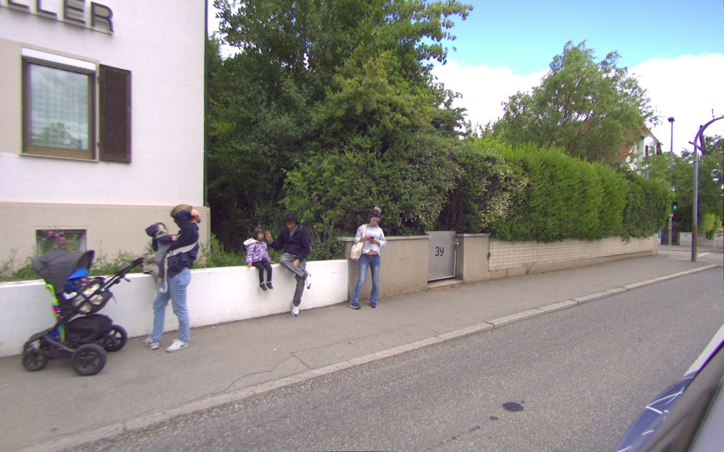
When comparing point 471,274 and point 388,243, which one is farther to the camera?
point 471,274

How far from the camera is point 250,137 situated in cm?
766

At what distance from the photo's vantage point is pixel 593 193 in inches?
437

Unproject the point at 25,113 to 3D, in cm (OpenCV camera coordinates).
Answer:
(-534, -168, 602)

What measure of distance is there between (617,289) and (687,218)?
23.8 meters

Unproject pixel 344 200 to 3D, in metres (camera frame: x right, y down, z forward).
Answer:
(-0.21, -0.35, 6.42)

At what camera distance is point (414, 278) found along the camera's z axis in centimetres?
722

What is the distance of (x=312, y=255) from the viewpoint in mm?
6543

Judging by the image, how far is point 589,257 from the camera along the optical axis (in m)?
12.5

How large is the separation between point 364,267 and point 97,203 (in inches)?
188

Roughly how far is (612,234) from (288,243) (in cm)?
1302

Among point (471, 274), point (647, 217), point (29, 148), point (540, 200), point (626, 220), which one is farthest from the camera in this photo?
point (647, 217)

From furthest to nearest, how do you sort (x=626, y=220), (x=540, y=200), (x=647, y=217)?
(x=647, y=217) → (x=626, y=220) → (x=540, y=200)

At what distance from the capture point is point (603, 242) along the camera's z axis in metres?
13.2

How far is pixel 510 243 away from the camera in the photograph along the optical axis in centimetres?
938

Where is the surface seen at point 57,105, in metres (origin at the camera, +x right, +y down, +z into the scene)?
(-5.25, -1.96, 6.57)

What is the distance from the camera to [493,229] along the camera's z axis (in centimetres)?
885

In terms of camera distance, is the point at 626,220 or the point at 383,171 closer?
the point at 383,171

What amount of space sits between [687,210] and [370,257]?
95.9ft

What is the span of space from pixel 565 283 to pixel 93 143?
1008cm

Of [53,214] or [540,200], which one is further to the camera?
[540,200]

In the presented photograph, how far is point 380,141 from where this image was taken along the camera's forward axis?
709cm

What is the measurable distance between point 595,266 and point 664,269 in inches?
79.5
